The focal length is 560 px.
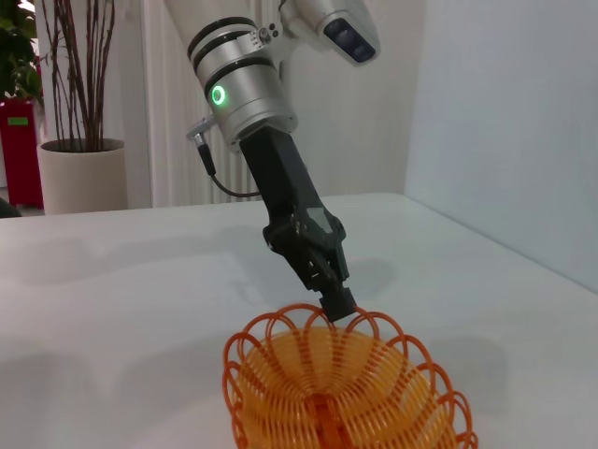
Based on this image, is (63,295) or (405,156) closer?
(63,295)

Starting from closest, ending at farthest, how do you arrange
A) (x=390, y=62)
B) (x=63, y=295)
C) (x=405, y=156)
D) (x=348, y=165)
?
(x=63, y=295), (x=405, y=156), (x=390, y=62), (x=348, y=165)

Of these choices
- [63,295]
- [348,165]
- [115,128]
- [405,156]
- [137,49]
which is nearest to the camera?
[63,295]

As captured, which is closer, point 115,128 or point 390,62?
point 390,62

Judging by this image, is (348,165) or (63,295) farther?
(348,165)

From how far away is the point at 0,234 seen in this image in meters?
0.64

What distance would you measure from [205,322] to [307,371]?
122 millimetres

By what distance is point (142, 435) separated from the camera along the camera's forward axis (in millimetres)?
329

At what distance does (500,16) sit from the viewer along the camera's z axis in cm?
64.7

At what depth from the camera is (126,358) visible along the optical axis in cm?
40.6

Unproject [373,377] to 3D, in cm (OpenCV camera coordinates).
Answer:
(4.3, 9.6, 36.1)

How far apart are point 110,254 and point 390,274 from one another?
0.951 ft

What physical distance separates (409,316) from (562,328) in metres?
0.12

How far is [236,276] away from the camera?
54.7 centimetres

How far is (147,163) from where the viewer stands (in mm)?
1962

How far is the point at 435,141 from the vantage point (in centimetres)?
78.2

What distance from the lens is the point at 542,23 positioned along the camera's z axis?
589 mm

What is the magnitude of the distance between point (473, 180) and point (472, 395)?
0.39 meters

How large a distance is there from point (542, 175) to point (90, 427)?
490 mm

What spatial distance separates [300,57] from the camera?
5.858ft

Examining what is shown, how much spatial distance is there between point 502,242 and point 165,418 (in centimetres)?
45.8

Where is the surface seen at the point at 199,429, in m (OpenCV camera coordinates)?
(-0.062, 0.120, 0.335)

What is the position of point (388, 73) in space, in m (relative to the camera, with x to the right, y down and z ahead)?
(0.185, -0.339, 1.264)
